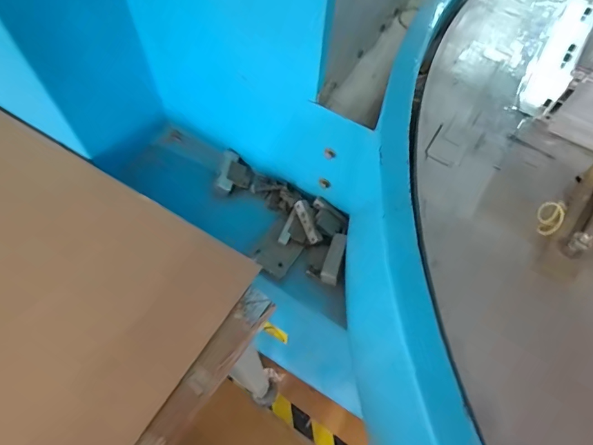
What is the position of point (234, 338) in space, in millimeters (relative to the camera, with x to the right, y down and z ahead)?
(-67, 126, 437)

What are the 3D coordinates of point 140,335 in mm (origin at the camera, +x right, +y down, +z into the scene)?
(-230, 166, 594)

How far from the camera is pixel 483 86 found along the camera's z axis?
438 mm

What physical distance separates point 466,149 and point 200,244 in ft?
1.235

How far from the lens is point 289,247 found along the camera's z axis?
0.556 metres

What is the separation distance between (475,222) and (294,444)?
93.7 centimetres

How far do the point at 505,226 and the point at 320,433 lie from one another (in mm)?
920

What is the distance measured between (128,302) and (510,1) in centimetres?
64.9

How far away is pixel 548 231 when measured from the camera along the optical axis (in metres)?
0.344

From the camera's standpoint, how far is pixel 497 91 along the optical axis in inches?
17.09

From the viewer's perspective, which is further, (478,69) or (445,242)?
(478,69)

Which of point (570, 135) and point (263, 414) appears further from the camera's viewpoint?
point (263, 414)

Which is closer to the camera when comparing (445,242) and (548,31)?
(445,242)

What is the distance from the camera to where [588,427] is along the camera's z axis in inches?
10.92

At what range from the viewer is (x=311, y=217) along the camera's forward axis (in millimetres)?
558

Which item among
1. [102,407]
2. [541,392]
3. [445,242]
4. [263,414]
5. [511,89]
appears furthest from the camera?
[263,414]

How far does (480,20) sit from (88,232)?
526mm

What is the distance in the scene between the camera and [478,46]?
1.543ft

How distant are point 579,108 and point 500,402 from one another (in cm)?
29.6

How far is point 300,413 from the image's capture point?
1089 mm

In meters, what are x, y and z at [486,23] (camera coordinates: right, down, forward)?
(0.238, -0.249, 0.492)

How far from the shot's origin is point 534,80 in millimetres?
441

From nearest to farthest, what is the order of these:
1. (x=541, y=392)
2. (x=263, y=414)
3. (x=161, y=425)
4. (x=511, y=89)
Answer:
1. (x=541, y=392)
2. (x=161, y=425)
3. (x=511, y=89)
4. (x=263, y=414)
